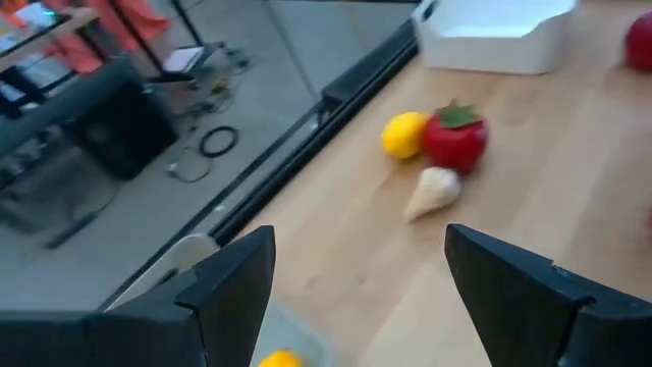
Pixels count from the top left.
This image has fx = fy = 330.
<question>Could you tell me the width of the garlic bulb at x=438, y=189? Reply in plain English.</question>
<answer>From the image, the width of the garlic bulb at x=438, y=189 is estimated at 0.051 metres.</answer>
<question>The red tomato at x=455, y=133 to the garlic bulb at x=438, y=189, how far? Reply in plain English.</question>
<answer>As the crow flies, the red tomato at x=455, y=133 to the garlic bulb at x=438, y=189 is 0.061 metres.</answer>
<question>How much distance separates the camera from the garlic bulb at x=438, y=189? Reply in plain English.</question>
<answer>The distance from the camera to the garlic bulb at x=438, y=189 is 0.323 metres.</answer>
